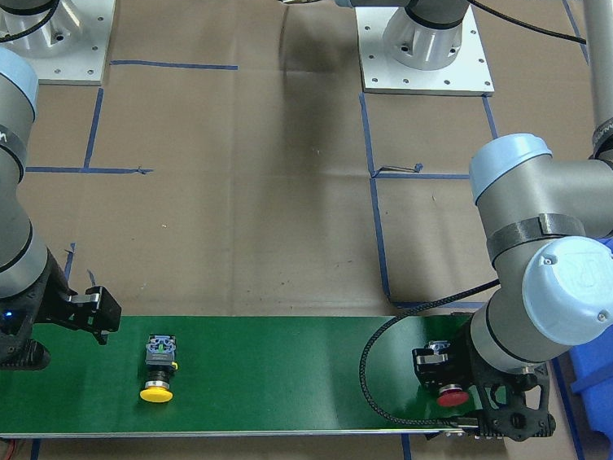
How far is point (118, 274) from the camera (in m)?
0.871
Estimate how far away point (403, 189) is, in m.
0.980
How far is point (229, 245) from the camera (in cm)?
90.8
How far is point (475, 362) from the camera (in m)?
0.560
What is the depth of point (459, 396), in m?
0.707
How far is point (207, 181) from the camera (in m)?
0.958
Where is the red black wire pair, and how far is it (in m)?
(12, 444), 0.734 m
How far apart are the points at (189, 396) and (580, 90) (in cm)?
92.8
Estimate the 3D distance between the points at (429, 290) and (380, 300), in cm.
8.2
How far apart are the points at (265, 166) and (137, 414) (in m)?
0.465
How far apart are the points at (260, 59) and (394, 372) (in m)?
0.653
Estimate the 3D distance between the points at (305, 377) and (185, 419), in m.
0.162
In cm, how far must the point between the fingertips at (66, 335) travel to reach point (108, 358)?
8.6
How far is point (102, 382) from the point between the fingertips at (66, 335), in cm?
9.0
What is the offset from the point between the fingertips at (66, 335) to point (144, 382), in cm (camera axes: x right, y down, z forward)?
8.2, 6.9, 4.6
